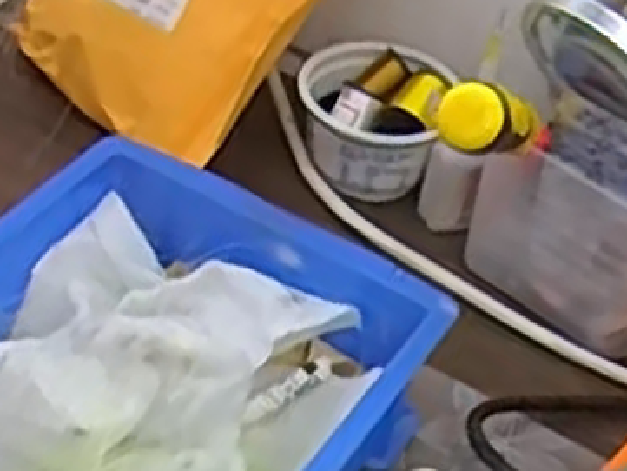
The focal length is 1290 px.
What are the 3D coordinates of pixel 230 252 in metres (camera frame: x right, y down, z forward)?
(-0.036, 0.007, 0.554)

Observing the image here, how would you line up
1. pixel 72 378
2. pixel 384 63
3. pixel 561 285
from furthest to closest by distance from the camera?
pixel 384 63
pixel 561 285
pixel 72 378

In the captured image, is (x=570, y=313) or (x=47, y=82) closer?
(x=570, y=313)

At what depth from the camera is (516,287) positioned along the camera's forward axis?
0.629m

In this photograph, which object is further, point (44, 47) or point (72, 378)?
point (44, 47)

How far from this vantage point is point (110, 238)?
0.560 m

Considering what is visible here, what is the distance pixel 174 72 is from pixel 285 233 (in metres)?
0.153

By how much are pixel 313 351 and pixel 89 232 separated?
0.362ft

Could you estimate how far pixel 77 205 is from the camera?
55.8 cm

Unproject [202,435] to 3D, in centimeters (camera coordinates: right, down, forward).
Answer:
(-4.3, 7.7, 49.7)

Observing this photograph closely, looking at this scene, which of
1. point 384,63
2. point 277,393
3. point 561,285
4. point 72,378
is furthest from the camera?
point 384,63

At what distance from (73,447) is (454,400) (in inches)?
7.65

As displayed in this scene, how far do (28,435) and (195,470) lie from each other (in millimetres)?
63

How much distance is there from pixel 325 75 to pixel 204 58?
0.064 metres

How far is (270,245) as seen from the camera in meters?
0.551

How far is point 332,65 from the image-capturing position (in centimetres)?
67.6

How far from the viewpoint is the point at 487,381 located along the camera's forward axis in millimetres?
595

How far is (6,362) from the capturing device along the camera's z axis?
0.456 meters

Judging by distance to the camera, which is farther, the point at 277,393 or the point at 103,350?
the point at 277,393

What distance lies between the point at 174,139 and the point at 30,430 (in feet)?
0.785

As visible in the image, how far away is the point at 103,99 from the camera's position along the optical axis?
67.3 centimetres

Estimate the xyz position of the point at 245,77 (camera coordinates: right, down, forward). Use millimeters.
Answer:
(-34, -79, 648)

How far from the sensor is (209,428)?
19.65 inches
